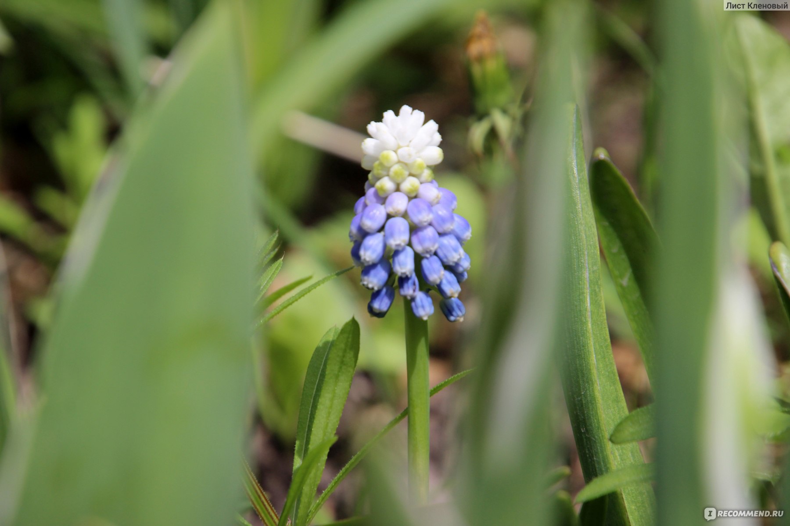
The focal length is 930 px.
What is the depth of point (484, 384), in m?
0.095
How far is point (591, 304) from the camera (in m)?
0.140
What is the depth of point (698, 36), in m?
0.093
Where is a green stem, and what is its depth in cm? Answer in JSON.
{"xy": [418, 405], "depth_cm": 13.1}
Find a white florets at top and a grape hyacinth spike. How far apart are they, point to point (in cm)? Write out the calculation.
White florets at top: pixel (401, 151), depth ≈ 13.4 cm
Grape hyacinth spike: pixel (408, 219), depth ≈ 13.4 cm
Offset across the image ≈ 1.0 cm
Depth offset = 13.4 − 13.4 = 0.0 cm
Straight-line distance = √(offset across the image² + depth offset²) = √(1.0² + 0.0²) = 1.0 cm
